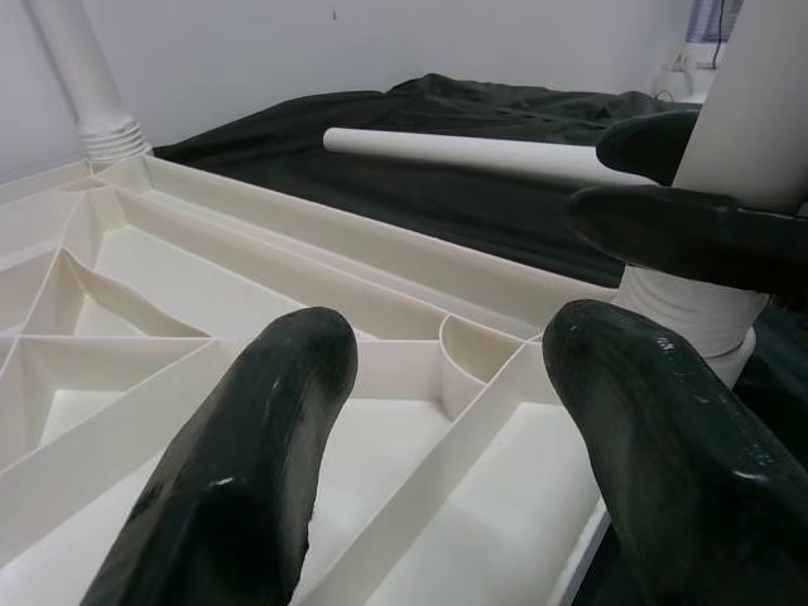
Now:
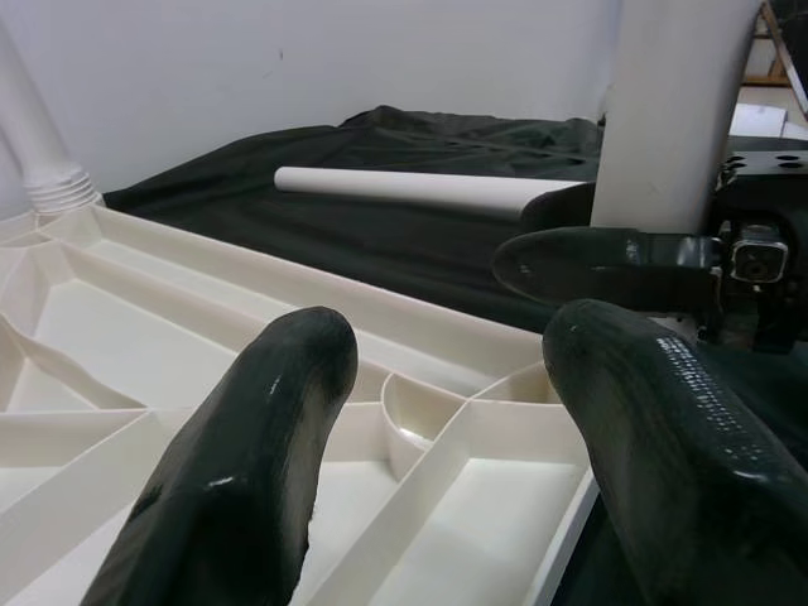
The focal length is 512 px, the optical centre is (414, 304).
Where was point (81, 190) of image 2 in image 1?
[132, 139]
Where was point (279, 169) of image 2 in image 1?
[328, 130]
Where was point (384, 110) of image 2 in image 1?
[433, 78]
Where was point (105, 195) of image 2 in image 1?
[154, 148]
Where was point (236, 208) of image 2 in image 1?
[284, 166]
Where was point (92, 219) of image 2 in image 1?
[143, 169]
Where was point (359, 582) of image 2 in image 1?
[415, 513]
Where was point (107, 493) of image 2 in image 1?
[164, 414]
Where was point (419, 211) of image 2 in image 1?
[469, 174]
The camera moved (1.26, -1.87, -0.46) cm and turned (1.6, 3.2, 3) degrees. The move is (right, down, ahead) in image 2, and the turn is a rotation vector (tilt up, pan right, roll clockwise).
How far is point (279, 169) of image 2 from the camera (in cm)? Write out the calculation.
In image 1: (328, 130)
Lens distortion: small
With the camera's turn undone = (328, 130) rotated by (-1.6, -3.2, -3) degrees = (291, 149)
Disparity in y = 149 - 169 = -20 px
Pixels from centre = 149 - 304 = -155 px
Depth = (focal length × move down - pixels from centre × move ahead) / disparity = (512 × (-1.87) - (-155) × (-0.46)) / (-20) = (-957.44 - 71.3) / (-20) = -1028.74 / (-20) = 51.4 cm
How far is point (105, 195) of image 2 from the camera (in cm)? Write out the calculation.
In image 1: (154, 148)
Lens distortion: small
With the camera's turn undone = (154, 148) rotated by (-1.6, -3.2, -3) degrees = (111, 174)
Disparity in y = 174 - 195 = -21 px
Pixels from centre = 174 - 304 = -130 px
Depth = (focal length × move down - pixels from centre × move ahead) / disparity = (512 × (-1.87) - (-130) × (-0.46)) / (-21) = (-957.44 - 59.8) / (-21) = -1017.24 / (-21) = 48.4 cm
